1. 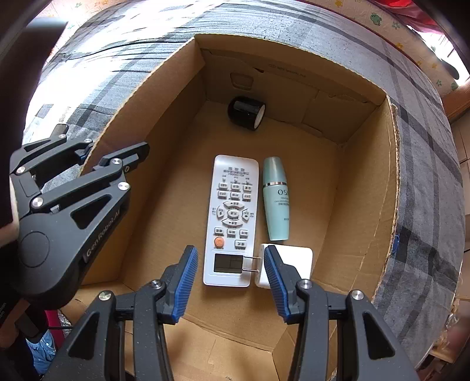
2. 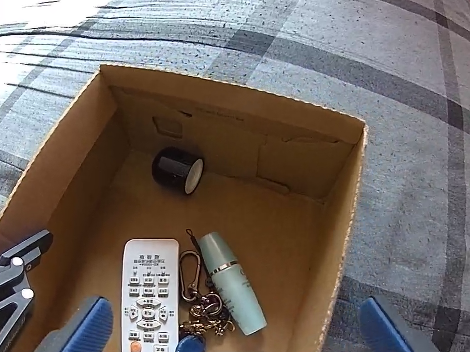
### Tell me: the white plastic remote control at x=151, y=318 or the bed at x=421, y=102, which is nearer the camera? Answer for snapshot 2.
the white plastic remote control

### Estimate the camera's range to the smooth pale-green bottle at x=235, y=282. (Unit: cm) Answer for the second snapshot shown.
around 23.3 cm

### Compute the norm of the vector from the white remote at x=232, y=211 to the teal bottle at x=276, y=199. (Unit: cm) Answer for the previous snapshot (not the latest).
around 4.4 cm

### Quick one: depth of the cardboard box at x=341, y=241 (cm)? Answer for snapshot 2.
around 17.1 cm

